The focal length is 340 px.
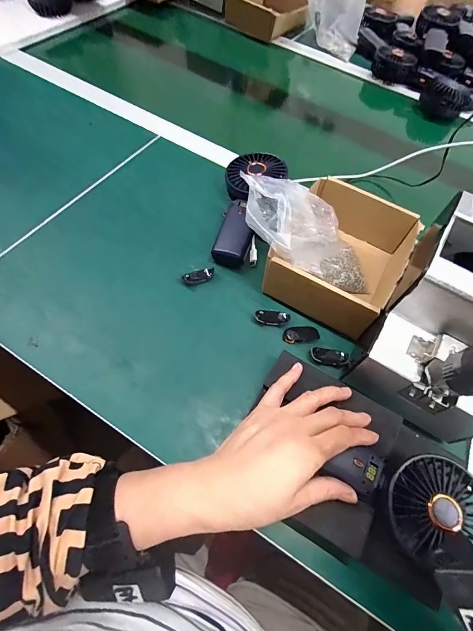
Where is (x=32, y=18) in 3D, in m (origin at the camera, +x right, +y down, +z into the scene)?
(-0.512, -0.745, 0.855)

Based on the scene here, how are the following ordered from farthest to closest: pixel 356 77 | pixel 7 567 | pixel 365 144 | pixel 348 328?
1. pixel 365 144
2. pixel 356 77
3. pixel 348 328
4. pixel 7 567

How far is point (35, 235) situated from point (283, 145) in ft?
3.814

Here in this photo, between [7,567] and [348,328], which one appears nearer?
[7,567]

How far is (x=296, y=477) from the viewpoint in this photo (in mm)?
264

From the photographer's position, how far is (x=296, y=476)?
0.868 ft

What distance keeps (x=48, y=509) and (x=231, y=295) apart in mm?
276

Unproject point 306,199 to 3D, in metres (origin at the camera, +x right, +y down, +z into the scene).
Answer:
(0.081, -0.133, 0.391)

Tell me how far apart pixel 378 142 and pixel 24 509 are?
99.9 cm

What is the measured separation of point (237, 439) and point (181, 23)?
1.061 m

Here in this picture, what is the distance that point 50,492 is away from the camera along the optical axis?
9.94 inches

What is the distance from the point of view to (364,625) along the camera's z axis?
47.3cm

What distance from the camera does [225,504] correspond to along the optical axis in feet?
0.839

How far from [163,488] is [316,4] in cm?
101.9

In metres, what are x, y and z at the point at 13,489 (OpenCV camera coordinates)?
(-0.169, 0.132, 0.258)

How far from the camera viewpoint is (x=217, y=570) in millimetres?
490

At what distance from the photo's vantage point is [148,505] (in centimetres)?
25.5

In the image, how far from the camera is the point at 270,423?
0.951 ft

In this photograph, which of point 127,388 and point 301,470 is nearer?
point 301,470

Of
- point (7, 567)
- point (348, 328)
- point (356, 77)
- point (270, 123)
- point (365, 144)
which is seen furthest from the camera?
point (270, 123)

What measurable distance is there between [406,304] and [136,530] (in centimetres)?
30.4

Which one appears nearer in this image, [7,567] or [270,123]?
[7,567]

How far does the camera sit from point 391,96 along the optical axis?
77.9cm
